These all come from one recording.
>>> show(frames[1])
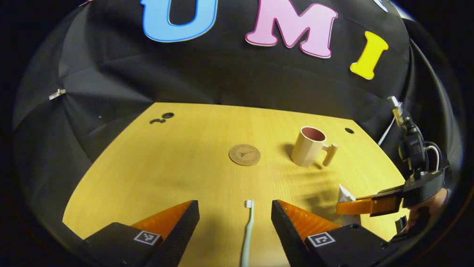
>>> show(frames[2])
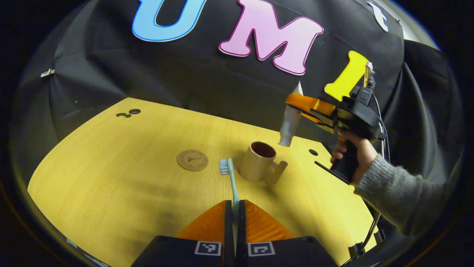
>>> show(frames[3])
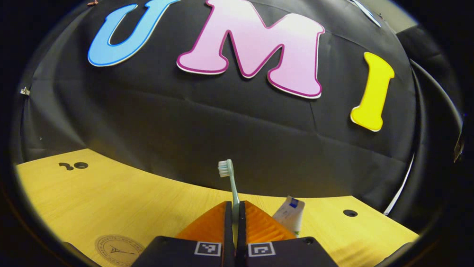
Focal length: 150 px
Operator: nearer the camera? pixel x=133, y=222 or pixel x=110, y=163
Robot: Pixel x=133, y=222.
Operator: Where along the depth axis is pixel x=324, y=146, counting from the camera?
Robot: ~14.7in.
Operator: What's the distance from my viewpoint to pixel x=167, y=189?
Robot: ~13.5in.
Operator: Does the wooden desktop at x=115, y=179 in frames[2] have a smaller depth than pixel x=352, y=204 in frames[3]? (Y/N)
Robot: Y.
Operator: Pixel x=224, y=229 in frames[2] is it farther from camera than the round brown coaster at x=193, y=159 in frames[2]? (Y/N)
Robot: N.
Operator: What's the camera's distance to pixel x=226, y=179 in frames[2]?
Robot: ~15.4in.
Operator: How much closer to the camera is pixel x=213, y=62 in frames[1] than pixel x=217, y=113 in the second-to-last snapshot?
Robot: 6.9in.
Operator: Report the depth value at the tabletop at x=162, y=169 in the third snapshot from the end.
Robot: ~13.5in.
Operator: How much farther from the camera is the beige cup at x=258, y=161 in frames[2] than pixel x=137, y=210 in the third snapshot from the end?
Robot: 5.8in.
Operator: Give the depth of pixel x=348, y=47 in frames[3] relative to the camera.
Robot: ~12.0in.
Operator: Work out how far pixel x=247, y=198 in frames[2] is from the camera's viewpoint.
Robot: ~13.9in.
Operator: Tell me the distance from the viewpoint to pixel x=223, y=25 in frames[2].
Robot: ~16.5in.
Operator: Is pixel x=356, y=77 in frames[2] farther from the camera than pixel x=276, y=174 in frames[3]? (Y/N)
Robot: Y.
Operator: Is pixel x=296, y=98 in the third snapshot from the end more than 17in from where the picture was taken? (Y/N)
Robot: Y.
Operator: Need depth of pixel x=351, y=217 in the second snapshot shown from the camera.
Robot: ~12.3in.
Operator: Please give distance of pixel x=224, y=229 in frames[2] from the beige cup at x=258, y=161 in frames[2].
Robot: ~11.7in.
